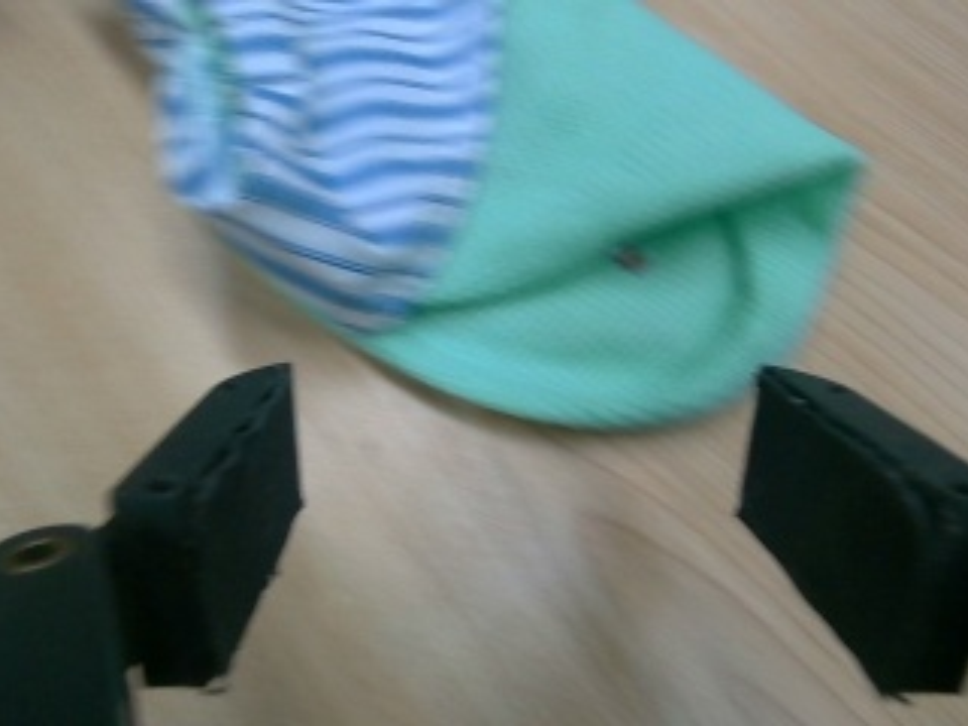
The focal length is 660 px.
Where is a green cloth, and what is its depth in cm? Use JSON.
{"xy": [651, 158], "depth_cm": 15.5}
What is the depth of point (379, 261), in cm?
14.1
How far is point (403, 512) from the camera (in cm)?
13.0
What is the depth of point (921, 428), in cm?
14.4
